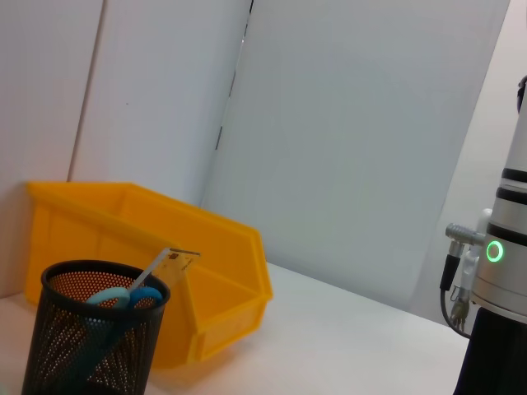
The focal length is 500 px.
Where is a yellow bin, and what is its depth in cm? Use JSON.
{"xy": [118, 222], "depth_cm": 43.1}
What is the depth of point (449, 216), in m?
2.489
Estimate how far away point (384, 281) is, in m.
0.829
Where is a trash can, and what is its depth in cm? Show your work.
Location: (90, 349)
Endpoints: (35, 323), (154, 343)
Size in the image = sqrt((154 - 35)^2 + (343 - 323)^2) = 121 px
Actual size: about 7.4 cm
Distance = focal length * actual size / size in the image = 500 * 7.4 / 121 = 30.6 cm
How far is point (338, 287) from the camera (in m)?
0.850
